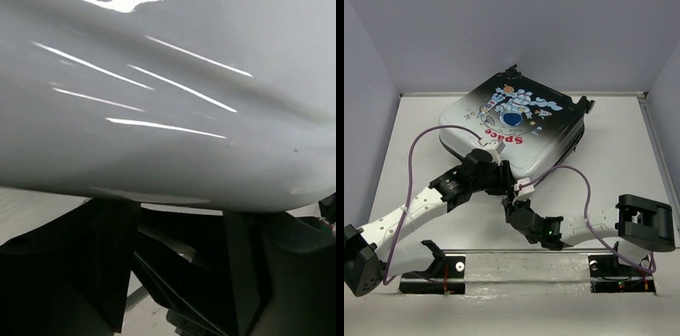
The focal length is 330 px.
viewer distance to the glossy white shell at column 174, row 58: 0.076 meters
